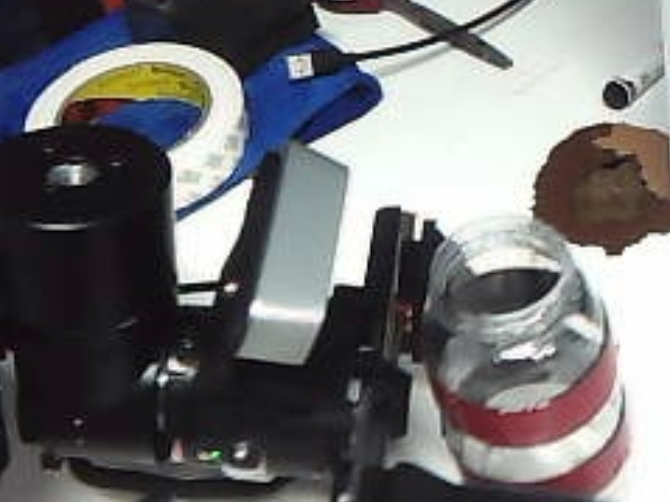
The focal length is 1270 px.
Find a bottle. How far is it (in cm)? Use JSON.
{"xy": [522, 371], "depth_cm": 41.6}
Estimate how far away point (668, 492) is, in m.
0.48
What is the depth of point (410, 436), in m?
0.52
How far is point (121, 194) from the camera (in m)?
0.40
